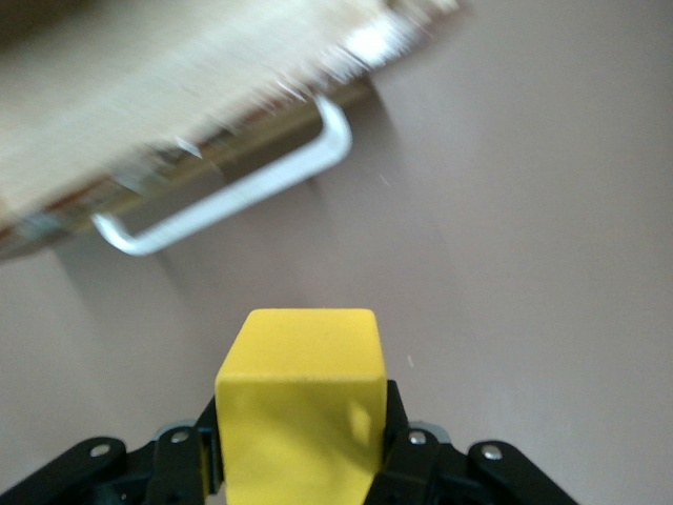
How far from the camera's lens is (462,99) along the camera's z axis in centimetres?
39.0

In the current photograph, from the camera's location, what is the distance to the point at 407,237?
40.8cm

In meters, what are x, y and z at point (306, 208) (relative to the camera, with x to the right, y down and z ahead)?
(-0.032, -0.045, 0.405)

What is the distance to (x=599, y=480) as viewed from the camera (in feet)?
1.460

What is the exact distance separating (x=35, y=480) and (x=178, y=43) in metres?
0.262

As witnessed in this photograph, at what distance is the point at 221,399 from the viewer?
0.118 metres

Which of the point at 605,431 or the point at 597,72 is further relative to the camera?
the point at 605,431

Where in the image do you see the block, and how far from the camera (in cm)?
(300,410), 11.8 cm

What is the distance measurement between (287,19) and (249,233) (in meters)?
0.202

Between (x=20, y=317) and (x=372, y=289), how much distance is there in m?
0.366

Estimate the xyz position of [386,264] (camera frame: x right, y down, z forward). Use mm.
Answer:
(48, 11, 412)

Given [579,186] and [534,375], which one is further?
[534,375]

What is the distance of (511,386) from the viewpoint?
1.411 feet

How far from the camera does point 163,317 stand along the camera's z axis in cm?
41.9

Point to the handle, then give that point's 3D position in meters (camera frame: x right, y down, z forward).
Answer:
[237,195], at (-0.066, -0.038, 0.261)

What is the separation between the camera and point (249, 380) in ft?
0.381

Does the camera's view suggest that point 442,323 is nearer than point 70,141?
No

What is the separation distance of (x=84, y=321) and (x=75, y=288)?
0.035 m

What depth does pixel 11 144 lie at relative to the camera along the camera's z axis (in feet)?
0.914
